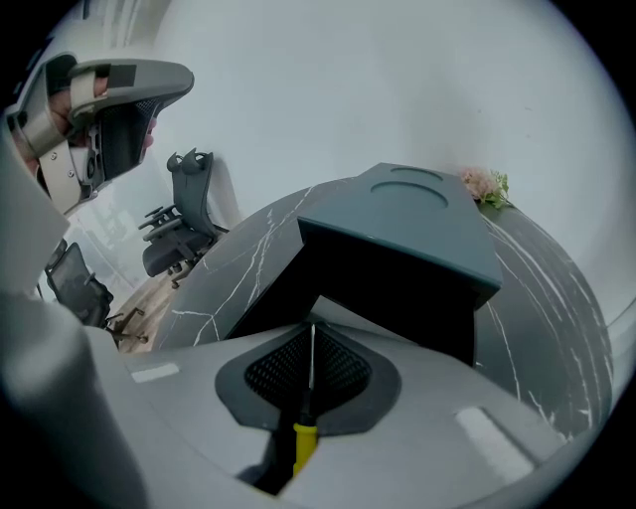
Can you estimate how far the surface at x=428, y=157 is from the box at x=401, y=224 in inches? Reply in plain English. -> Looks like 18 in.
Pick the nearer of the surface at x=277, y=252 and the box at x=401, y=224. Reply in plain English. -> The nearer one is the box at x=401, y=224.
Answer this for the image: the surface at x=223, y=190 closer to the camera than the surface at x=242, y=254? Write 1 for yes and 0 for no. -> 0
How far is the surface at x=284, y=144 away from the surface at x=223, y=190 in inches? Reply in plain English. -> It's about 30 in.
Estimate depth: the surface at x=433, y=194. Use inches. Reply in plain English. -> The depth is 5 in.
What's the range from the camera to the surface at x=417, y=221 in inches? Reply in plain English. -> Close to 4 in.
